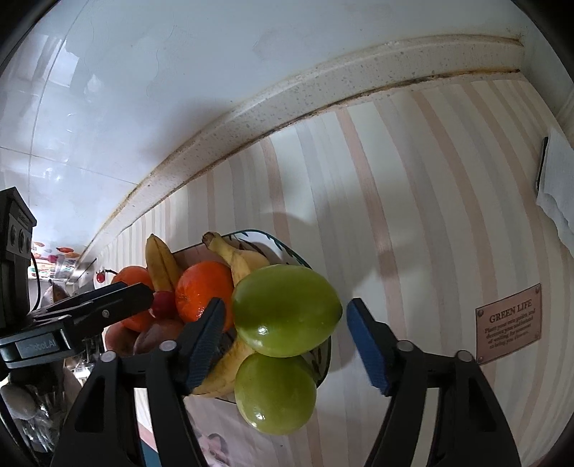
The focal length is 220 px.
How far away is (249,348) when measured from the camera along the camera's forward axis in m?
0.150

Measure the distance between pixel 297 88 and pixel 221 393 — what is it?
0.923ft

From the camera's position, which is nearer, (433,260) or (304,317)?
(304,317)

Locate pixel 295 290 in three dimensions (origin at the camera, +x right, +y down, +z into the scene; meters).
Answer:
(0.005, 0.022, 0.105)

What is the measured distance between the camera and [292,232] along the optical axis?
0.191 m

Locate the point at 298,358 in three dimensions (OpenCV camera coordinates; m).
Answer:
(0.008, 0.070, 0.123)

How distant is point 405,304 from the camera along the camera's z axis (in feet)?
0.460

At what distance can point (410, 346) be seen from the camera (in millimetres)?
66

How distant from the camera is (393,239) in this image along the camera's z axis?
15.0cm

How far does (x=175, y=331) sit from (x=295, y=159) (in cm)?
18.3

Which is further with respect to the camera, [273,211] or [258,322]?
[273,211]

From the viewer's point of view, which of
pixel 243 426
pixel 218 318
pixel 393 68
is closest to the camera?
pixel 218 318

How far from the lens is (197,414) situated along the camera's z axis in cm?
22.6

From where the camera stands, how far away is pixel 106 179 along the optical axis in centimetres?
22.7

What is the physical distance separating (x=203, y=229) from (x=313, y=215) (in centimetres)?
13.3

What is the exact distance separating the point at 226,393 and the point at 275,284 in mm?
136

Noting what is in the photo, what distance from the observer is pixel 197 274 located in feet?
0.543

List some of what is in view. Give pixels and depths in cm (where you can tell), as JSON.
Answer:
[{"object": "green apple", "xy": [287, 311], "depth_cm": 10.1}, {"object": "white folded cloth", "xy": [556, 187]}]
